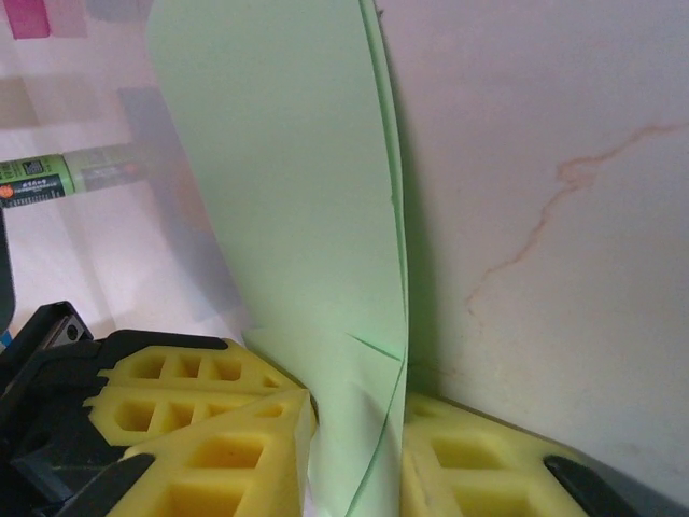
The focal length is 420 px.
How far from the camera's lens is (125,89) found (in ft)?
0.651

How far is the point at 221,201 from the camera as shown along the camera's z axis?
139mm

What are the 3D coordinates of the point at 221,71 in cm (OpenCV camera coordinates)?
(-3.2, -5.0, 11.1)

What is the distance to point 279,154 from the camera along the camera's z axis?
0.102 metres

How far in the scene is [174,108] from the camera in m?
0.144

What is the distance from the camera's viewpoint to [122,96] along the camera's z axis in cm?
20.5

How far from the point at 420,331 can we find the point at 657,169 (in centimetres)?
5.0

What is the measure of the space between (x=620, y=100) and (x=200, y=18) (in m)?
0.105

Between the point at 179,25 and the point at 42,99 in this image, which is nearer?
the point at 179,25

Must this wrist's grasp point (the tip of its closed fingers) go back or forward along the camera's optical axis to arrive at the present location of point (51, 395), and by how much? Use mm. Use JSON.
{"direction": "forward", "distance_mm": 32}

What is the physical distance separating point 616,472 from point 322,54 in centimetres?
8.5

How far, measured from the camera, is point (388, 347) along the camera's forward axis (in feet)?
0.301

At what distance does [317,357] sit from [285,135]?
2.36 inches

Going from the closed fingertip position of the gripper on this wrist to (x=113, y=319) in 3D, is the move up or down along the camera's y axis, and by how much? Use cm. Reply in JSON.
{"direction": "down", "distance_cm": 6.3}

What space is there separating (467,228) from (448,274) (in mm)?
10

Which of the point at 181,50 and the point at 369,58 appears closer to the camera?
the point at 369,58

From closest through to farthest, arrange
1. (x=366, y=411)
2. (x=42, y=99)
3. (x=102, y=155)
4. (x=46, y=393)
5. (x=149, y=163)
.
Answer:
(x=366, y=411) → (x=46, y=393) → (x=149, y=163) → (x=102, y=155) → (x=42, y=99)

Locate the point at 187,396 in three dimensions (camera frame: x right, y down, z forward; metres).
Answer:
(-0.046, 0.042, 0.127)

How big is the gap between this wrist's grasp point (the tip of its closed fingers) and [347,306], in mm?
23

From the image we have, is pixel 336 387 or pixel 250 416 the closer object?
pixel 250 416

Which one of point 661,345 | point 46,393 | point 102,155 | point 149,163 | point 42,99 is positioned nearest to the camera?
point 661,345

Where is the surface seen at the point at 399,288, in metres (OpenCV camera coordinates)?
(0.011, 0.006, 0.084)

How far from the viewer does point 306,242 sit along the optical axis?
0.344 ft

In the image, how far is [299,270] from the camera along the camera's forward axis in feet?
0.366

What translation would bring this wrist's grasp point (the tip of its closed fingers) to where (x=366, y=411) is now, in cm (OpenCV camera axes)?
(0.5, 0.5, 1.1)

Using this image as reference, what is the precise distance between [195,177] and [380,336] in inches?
3.98

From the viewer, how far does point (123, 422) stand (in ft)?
0.393
